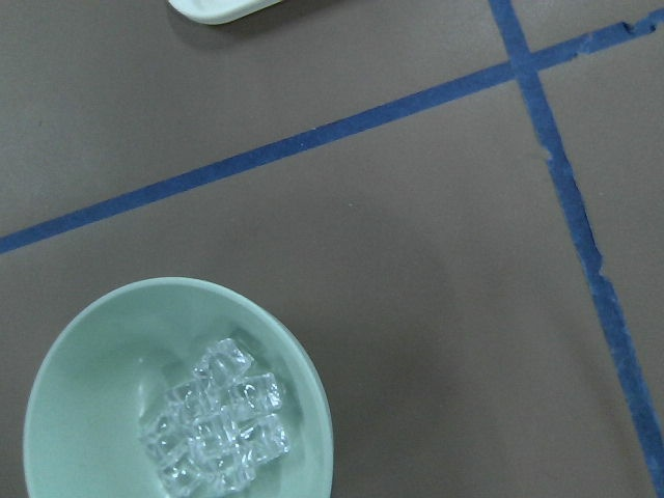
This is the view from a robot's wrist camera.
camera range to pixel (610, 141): 21.9 centimeters.
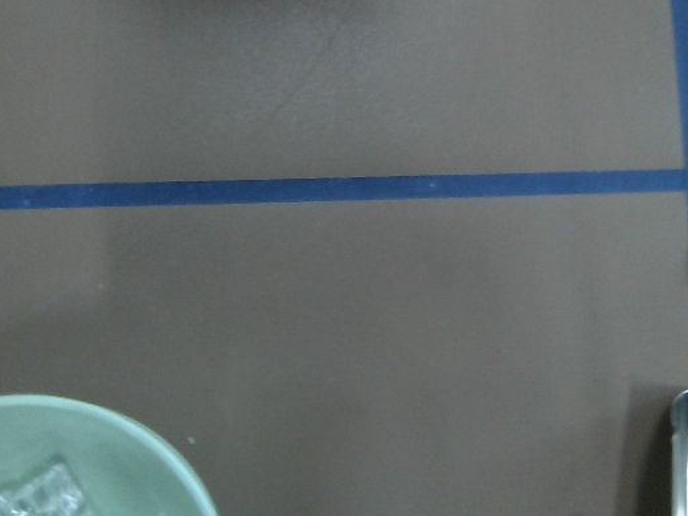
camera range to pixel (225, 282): 27.4 centimeters.
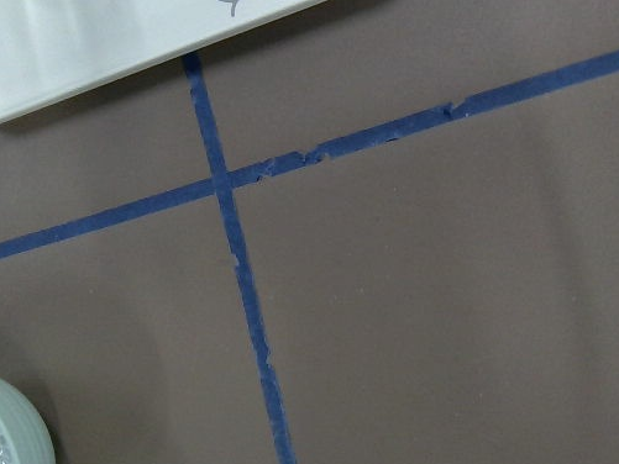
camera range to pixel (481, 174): 29.0 centimeters.
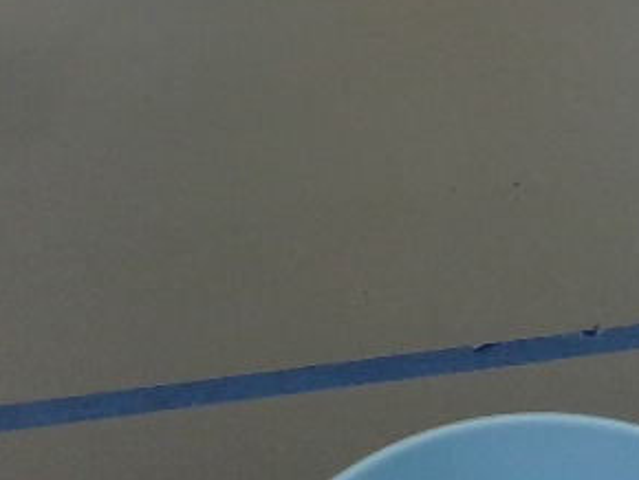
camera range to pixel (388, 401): 27.2 centimeters.
